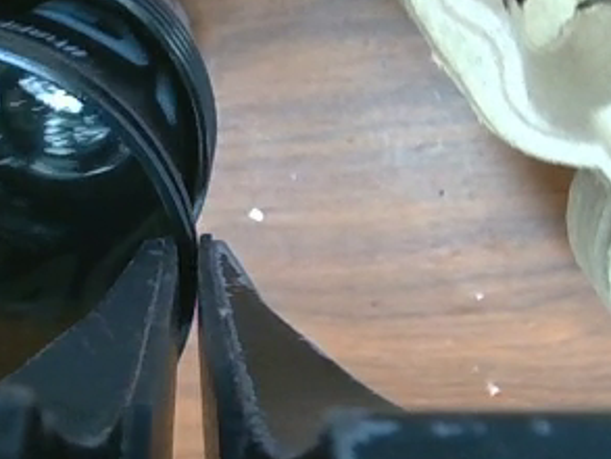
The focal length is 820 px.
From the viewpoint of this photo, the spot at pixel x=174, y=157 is 6.6 in away.
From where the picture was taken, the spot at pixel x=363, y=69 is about 11.6 in away.
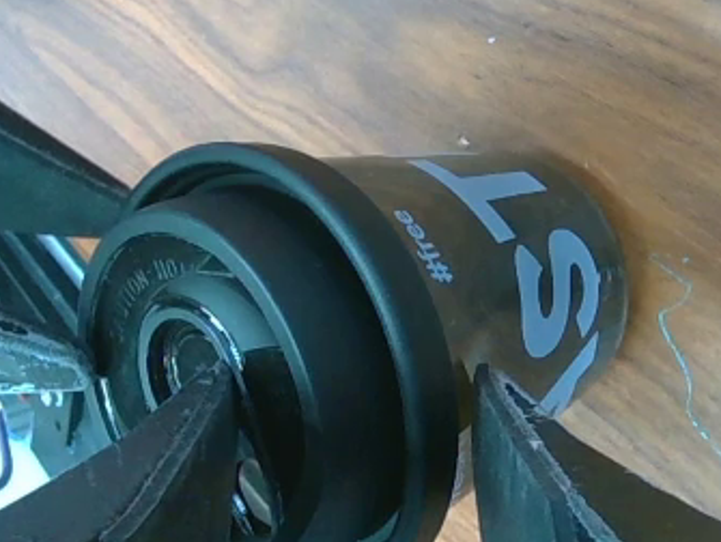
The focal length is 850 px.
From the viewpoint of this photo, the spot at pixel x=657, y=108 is 7.5 in away.
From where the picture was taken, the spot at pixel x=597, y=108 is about 7.9 in away.
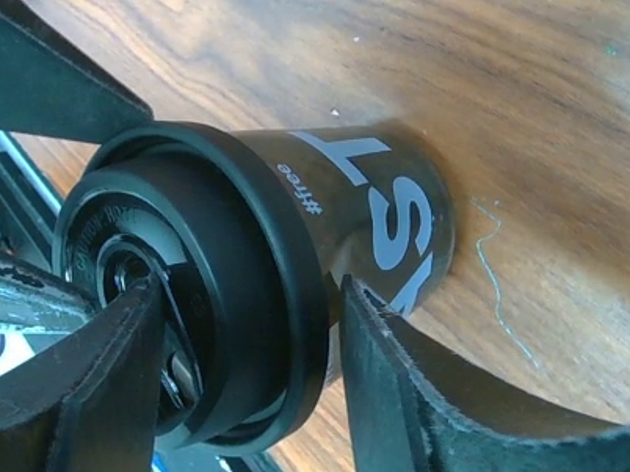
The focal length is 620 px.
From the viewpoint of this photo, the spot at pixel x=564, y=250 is 7.3 in away.
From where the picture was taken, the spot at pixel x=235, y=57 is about 10.2 in away.
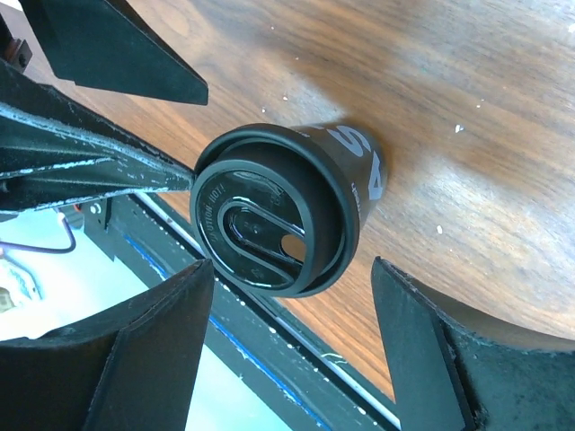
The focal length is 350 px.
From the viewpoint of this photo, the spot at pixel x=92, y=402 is 2.5 in away.
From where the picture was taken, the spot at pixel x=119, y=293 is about 20.4 in away.
